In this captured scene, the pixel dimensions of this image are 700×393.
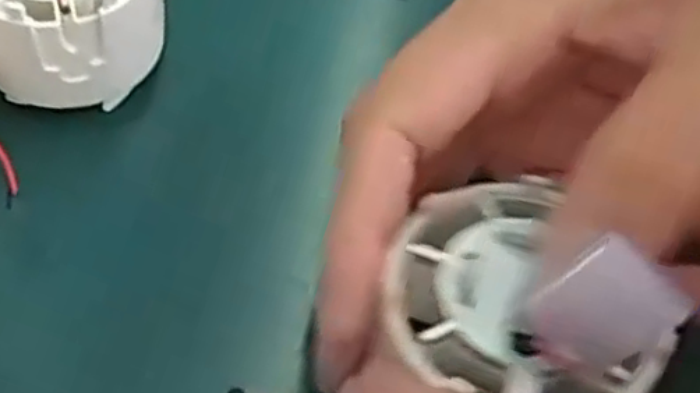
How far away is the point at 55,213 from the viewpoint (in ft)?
0.74

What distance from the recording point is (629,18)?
0.560 ft

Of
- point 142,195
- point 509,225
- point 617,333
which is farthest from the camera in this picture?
point 142,195

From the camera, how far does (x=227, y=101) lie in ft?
0.84

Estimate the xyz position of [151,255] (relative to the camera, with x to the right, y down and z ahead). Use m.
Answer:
(-0.053, 0.016, 0.235)

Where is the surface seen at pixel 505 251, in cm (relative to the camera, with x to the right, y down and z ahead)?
(2.9, 1.1, 17.7)

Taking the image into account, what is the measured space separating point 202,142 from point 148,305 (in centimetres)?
4.9

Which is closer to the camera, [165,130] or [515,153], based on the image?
[515,153]

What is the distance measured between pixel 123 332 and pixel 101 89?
2.51 inches

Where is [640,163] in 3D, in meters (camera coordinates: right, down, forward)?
(0.048, -0.005, 0.158)

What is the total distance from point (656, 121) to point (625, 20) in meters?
0.02

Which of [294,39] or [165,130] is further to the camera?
[294,39]

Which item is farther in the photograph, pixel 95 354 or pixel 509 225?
pixel 95 354

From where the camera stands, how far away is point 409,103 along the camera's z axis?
0.17m

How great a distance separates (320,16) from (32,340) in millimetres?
129

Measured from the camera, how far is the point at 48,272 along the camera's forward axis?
0.22 m

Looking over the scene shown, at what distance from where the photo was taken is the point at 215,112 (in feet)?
0.83

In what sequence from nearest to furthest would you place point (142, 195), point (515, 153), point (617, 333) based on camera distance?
point (617, 333) → point (515, 153) → point (142, 195)

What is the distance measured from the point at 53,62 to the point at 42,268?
0.172 feet

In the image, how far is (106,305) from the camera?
226 millimetres

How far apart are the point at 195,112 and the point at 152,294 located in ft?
0.18

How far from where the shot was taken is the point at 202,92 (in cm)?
25.2

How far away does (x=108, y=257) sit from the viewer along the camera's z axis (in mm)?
230
